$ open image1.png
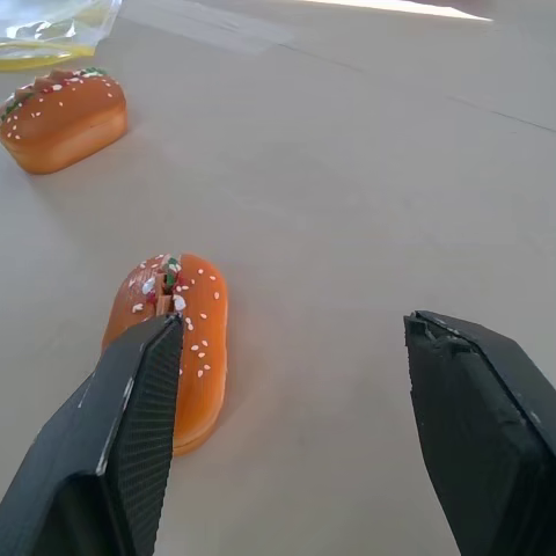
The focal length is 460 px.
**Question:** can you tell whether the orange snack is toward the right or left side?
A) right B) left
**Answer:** B

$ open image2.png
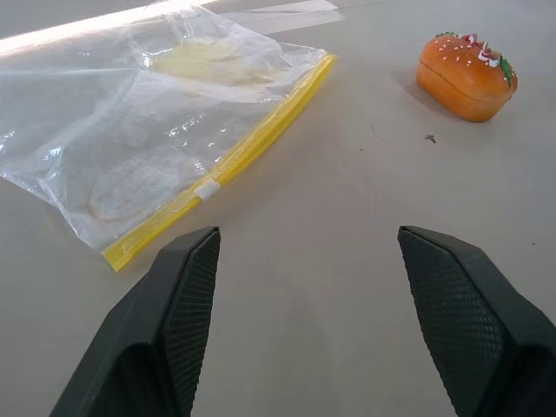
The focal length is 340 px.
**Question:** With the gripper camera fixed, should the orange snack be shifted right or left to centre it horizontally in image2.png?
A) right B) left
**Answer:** B

